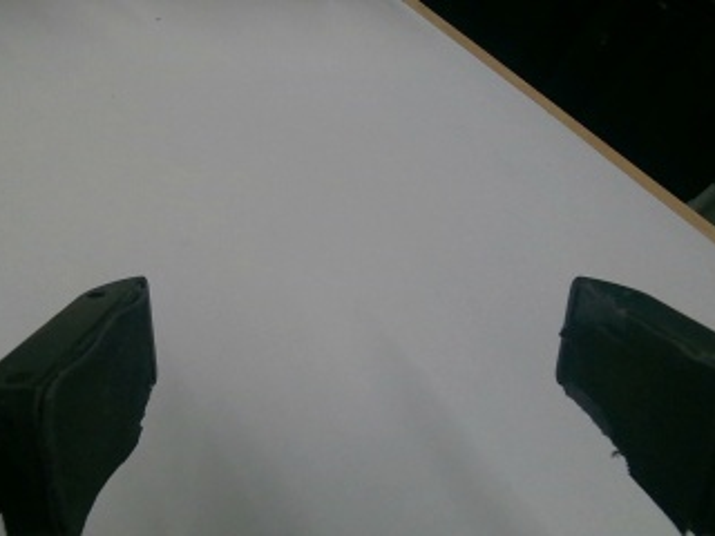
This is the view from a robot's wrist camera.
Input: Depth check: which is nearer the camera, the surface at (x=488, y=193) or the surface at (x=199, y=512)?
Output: the surface at (x=199, y=512)
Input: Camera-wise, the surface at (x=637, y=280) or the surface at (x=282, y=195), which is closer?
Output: the surface at (x=282, y=195)
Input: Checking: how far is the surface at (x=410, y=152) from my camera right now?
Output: 290 mm
